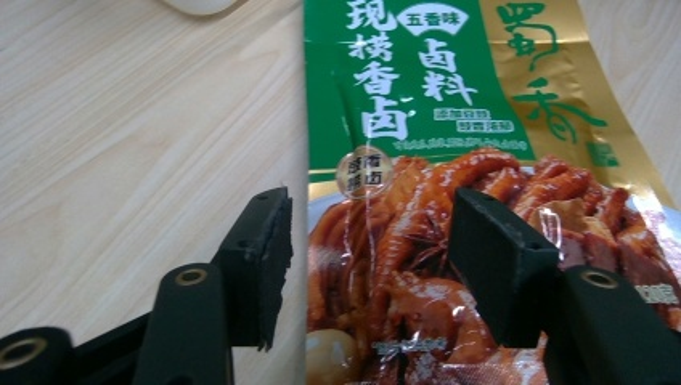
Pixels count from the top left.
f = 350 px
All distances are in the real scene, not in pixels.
Any idea how far pixel column 82, row 276 is from pixel column 352, row 79?
About 0.149 meters

Any idea how far pixel column 97, row 114 is from pixel column 371, row 84?
About 0.141 meters

Any idea how far pixel column 603, row 326 is from pixel column 58, row 162?
About 0.210 meters

